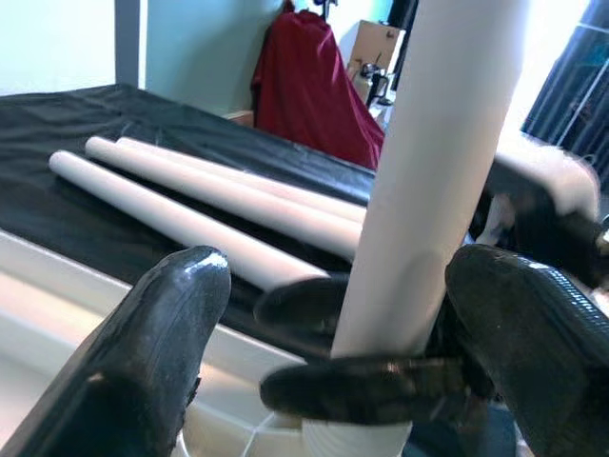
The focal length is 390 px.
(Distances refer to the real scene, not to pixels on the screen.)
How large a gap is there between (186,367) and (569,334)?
6.7 centimetres

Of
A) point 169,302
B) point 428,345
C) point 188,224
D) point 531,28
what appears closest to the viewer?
point 169,302

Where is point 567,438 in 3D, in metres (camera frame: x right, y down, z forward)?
(0.042, 0.035, 0.062)

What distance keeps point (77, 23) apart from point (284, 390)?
86.0 cm

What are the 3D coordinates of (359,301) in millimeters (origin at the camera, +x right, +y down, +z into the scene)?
(20, 29, 153)

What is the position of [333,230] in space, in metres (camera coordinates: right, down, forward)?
(0.028, 0.003, 0.432)

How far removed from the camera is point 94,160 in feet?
1.58

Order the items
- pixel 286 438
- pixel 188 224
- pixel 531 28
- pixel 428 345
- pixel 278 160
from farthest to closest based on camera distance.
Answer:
pixel 278 160, pixel 188 224, pixel 286 438, pixel 428 345, pixel 531 28

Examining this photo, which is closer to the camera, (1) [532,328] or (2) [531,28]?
(1) [532,328]

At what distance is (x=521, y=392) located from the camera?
0.07 m

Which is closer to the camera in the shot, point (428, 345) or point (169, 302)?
point (169, 302)

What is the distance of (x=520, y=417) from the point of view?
71 millimetres

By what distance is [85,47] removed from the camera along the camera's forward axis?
75.2 centimetres

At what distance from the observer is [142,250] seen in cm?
35.4

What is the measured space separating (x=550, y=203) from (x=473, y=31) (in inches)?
2.39

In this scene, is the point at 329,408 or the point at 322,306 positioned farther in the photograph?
the point at 322,306

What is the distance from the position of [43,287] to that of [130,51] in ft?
2.50

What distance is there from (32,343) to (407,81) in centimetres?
24.8

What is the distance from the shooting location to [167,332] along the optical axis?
6.5 centimetres

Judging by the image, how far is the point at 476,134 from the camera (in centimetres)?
12.5

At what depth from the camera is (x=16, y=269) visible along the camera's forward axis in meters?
0.27

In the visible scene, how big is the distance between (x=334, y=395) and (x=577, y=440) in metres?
0.08

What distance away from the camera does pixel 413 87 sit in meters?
0.13
